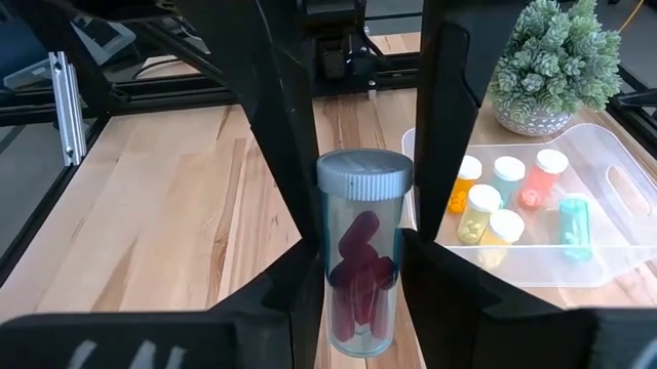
Estimate the distance from the camera to the medicine bottle at pixel (359, 256). Roughly is fine.
around 4 inches

Nearer to camera: point (82, 51), or point (250, 57)?
point (250, 57)

What depth does the camera see point (17, 209) at? Roughly is fine.
around 15 inches

Who's farther from the camera here, point (277, 40) or point (602, 89)?
point (602, 89)

distance from camera to point (302, 319)? Roughly is fine.
around 3 inches

In this picture, how far from the camera is point (154, 222)? Roughly is fine.
around 15 inches

Please compute the straight-line distance between the medicine bottle at pixel (359, 256) and point (277, 40). Roughly is fine.
around 2 inches

